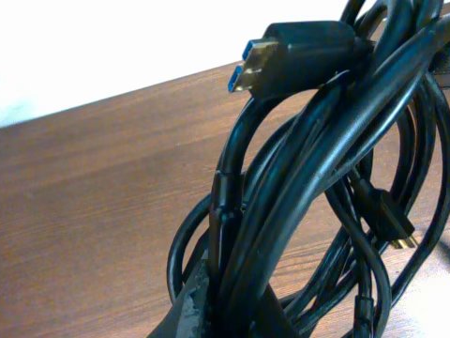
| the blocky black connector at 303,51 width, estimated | 16 mm. |
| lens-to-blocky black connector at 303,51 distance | 70 mm. |
